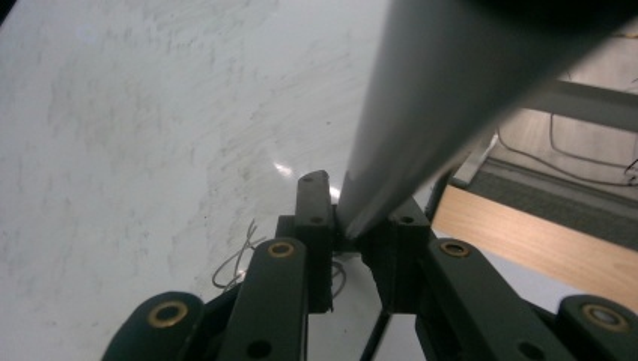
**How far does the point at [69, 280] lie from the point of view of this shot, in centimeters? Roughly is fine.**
That's 17 centimeters.

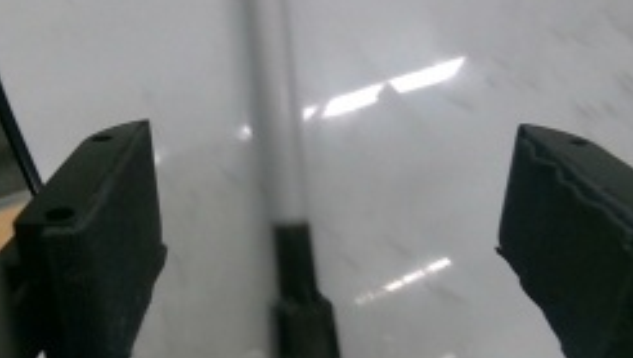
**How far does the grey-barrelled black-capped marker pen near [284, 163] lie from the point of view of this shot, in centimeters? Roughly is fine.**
That's 15 centimeters.

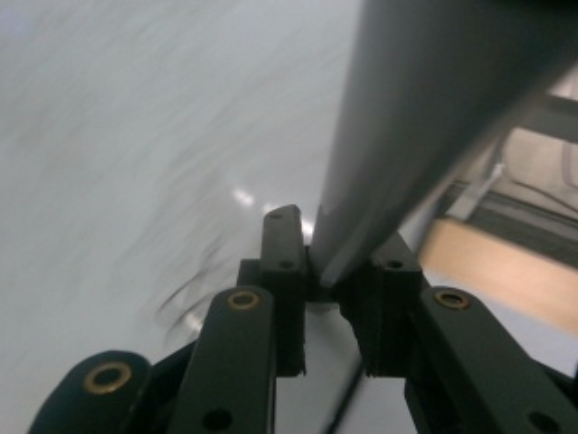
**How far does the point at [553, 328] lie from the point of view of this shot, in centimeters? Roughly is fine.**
That's 26 centimeters.

